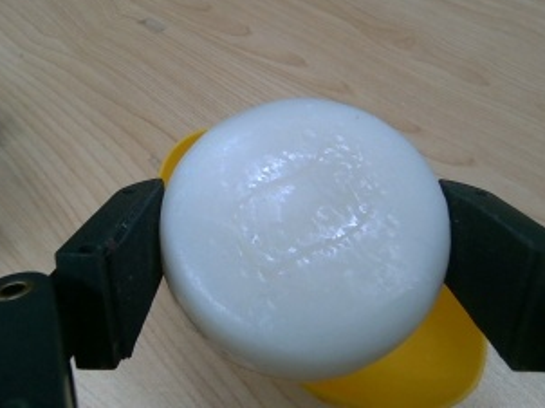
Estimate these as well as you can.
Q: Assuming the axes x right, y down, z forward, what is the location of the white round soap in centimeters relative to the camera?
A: (0.8, 0.8, 7.8)
